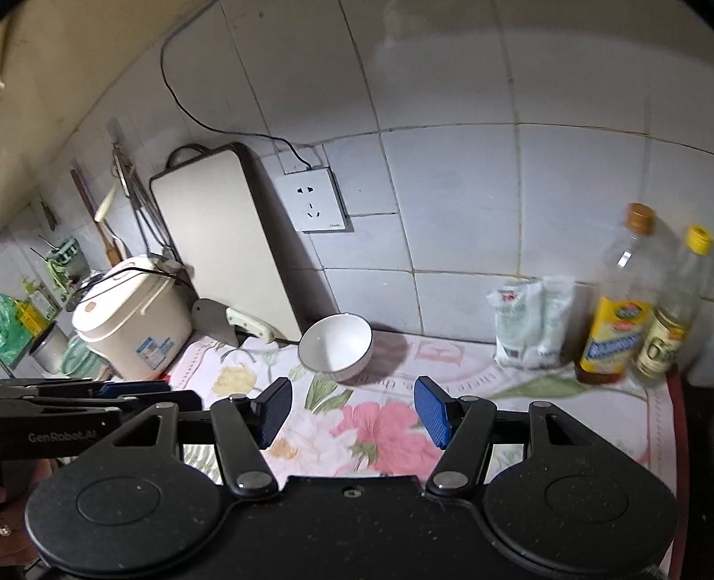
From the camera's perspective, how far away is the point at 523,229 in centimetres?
34.6

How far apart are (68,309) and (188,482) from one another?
3.528 ft

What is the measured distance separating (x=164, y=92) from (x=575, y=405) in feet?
2.498

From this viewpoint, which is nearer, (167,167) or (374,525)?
(374,525)

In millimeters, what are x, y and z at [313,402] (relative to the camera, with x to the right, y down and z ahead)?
(-59, 143, 501)

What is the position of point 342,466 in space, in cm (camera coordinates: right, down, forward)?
(-1.3, 20.9, 41.0)

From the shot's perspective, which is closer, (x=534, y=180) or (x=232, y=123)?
(x=534, y=180)

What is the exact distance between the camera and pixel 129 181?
1.718 feet

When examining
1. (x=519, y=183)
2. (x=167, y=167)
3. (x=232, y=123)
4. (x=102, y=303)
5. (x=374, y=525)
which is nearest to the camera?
(x=374, y=525)

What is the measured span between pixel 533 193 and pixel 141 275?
692 mm

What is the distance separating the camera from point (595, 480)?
0.047 meters

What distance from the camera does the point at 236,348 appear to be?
2.113 feet

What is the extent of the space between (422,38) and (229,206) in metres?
0.363

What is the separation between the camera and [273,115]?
36.2 cm

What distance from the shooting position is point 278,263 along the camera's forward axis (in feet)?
1.681

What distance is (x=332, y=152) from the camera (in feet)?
1.231

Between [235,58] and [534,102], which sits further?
[235,58]

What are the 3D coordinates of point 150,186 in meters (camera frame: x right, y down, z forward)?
(-0.389, -0.239, 0.525)

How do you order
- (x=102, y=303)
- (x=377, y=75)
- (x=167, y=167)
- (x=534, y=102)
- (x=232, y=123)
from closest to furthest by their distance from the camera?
(x=534, y=102), (x=377, y=75), (x=232, y=123), (x=167, y=167), (x=102, y=303)

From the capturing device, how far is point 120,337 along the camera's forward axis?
1.778ft

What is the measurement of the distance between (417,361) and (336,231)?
232 millimetres

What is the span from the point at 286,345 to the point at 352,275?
194 mm

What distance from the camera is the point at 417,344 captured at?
20.88 inches
